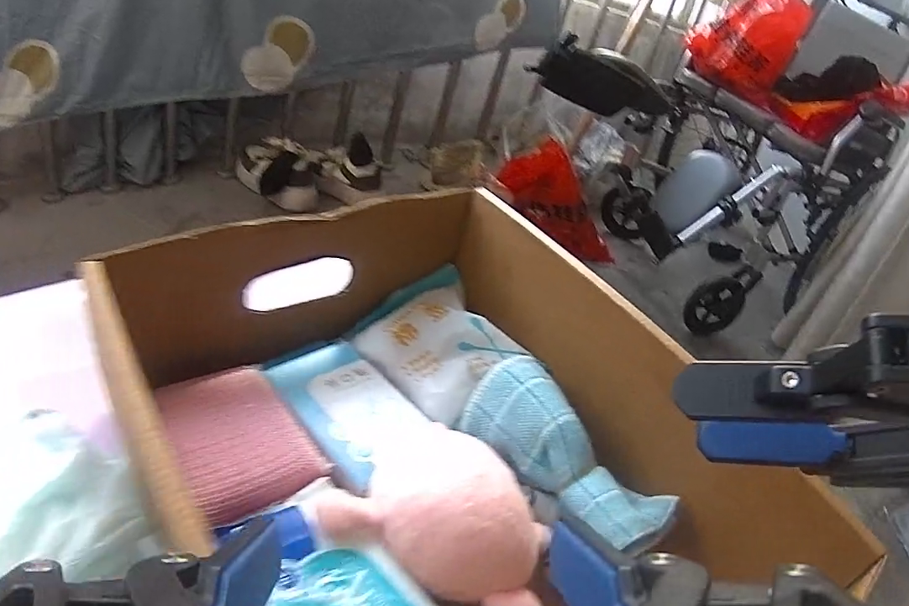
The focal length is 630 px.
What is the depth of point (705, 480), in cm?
35.3
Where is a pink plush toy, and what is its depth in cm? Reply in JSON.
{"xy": [444, 504], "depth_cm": 29.6}
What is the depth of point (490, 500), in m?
0.299
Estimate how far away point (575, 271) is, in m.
0.406
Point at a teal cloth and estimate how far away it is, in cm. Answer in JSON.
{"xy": [519, 409], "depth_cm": 37.4}
